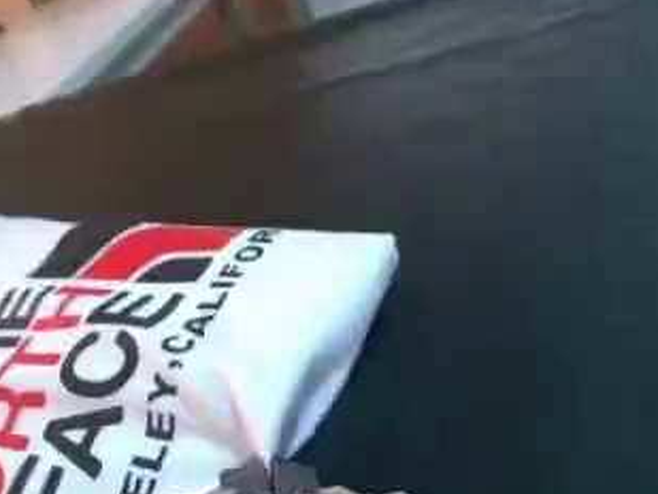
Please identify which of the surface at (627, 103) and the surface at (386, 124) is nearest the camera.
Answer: surface at (627, 103)
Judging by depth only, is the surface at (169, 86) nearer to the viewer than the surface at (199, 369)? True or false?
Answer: false
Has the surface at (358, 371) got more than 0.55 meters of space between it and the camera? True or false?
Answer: false
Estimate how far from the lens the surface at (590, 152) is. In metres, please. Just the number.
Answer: 0.300
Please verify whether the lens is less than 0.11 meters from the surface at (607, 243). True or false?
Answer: false
